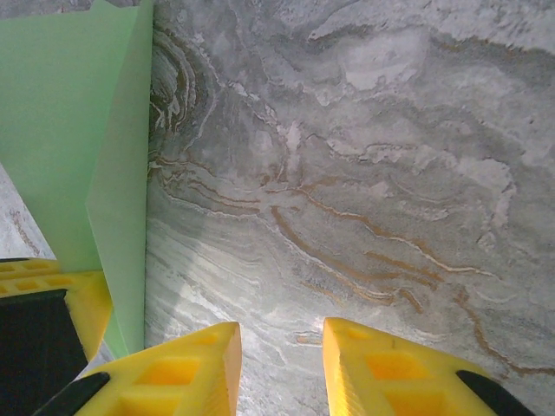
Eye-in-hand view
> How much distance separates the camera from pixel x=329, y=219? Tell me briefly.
The depth of pixel x=329, y=219 is 11.5 centimeters.
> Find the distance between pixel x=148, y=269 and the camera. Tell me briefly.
The photo places pixel x=148, y=269 at a depth of 18.4 centimeters.
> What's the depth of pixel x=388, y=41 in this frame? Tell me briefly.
The photo places pixel x=388, y=41 at a depth of 9.7 centimeters.
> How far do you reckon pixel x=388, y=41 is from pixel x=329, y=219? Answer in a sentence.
Measured point to point, pixel x=388, y=41 and pixel x=329, y=219 are 5.7 centimeters apart.
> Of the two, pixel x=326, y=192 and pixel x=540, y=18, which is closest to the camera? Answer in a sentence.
Between pixel x=540, y=18 and pixel x=326, y=192, the nearer to the camera turns out to be pixel x=540, y=18.
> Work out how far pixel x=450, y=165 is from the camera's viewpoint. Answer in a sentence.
From the viewpoint of this photo, pixel x=450, y=165 is 9.1 centimeters away.
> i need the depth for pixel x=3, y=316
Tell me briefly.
In camera coordinates, pixel x=3, y=316 has a depth of 11.7 centimeters.
